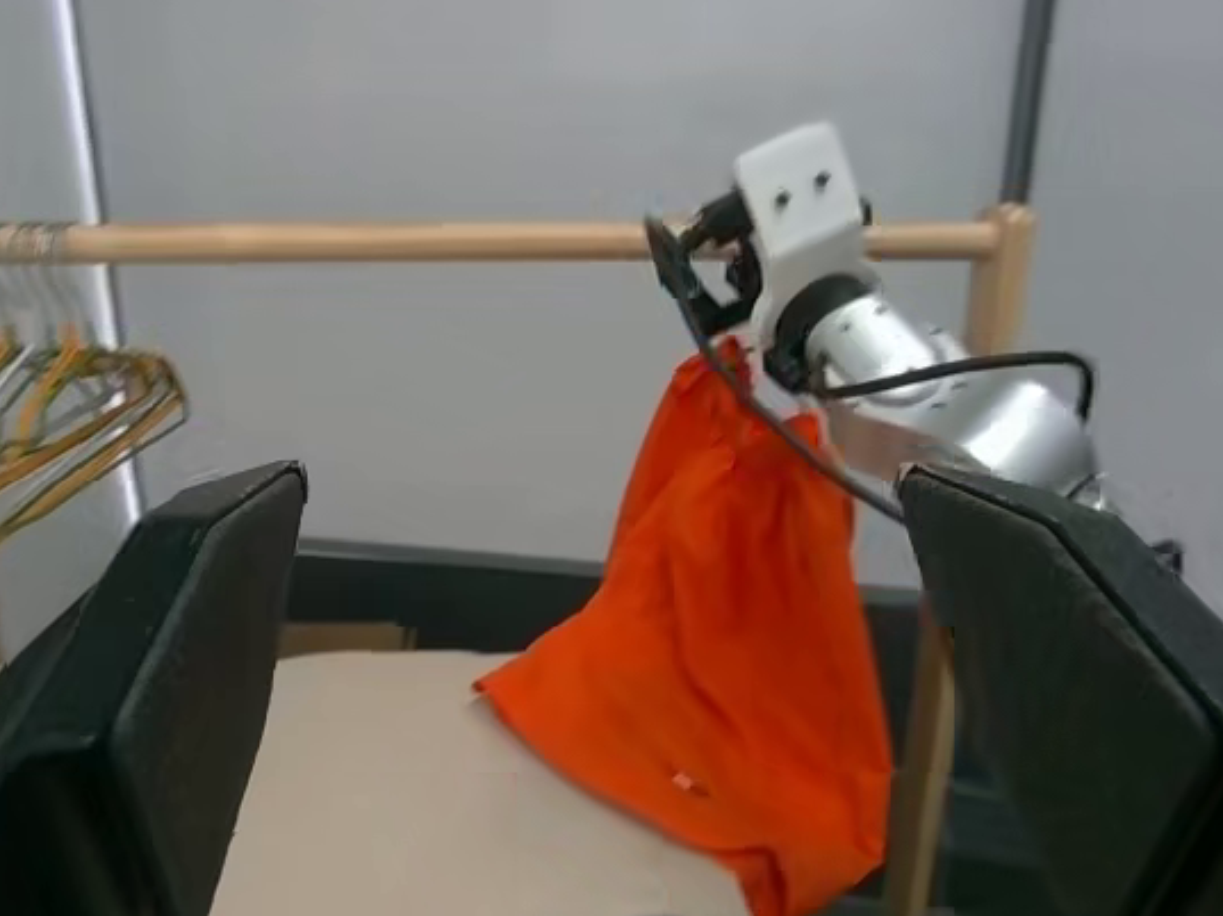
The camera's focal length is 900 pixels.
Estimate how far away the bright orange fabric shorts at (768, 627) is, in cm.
54.5
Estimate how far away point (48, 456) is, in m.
0.686
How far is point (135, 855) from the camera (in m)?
0.066
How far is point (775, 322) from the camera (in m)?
0.427
